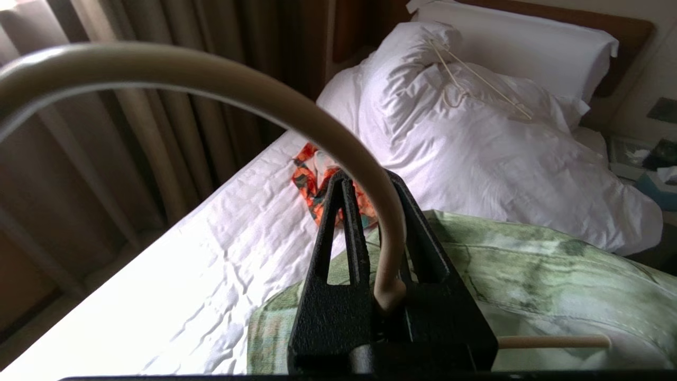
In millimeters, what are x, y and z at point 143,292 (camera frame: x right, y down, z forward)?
(-509, 265, 875)

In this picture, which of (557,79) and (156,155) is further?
(156,155)

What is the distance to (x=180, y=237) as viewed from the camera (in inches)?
39.66

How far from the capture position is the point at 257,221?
1.069 metres

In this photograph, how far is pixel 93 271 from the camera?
1.689m

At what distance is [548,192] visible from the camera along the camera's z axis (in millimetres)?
903

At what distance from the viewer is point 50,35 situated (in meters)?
1.236

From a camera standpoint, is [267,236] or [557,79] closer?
[267,236]

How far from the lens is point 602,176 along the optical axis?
95.0cm

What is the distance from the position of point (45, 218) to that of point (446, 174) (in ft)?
5.448

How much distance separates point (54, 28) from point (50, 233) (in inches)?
33.79

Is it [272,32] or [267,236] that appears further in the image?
[272,32]

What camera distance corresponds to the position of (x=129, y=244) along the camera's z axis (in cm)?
178.9

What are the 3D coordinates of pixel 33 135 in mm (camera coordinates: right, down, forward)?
(-1199, -217, 1323)

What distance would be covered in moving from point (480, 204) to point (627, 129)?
3.494 ft

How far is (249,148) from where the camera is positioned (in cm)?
204.1

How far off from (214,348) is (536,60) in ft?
4.500
